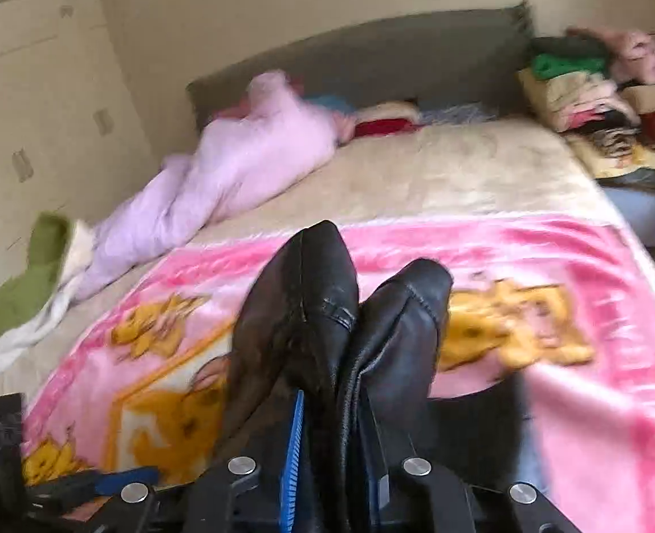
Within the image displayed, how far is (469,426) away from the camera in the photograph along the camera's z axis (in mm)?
246

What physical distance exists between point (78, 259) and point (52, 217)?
0.193m

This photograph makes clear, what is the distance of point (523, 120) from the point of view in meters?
1.329

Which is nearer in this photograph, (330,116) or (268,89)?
(268,89)

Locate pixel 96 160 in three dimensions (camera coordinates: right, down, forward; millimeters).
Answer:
(-1734, -866, 2160)

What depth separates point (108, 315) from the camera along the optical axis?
0.666 metres

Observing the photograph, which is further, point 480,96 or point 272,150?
point 480,96

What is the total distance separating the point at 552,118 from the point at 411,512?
1544 mm

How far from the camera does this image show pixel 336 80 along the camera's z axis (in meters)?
1.754

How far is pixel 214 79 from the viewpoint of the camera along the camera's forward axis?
201.4 centimetres

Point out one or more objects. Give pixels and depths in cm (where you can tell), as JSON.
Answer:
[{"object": "black garment", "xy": [332, 307], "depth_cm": 13.3}, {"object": "rumpled pink duvet", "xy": [229, 165], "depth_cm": 96.3}, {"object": "green cloth", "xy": [18, 290]}]

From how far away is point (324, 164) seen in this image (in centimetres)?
125.6

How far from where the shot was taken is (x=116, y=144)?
2.323 m

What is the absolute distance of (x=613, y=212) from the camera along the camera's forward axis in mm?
539

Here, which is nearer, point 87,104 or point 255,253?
point 255,253

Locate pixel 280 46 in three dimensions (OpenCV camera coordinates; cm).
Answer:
(-28.4, -137.4, 185.2)

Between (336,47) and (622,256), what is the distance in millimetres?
1796

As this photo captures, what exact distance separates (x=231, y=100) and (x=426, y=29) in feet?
4.115
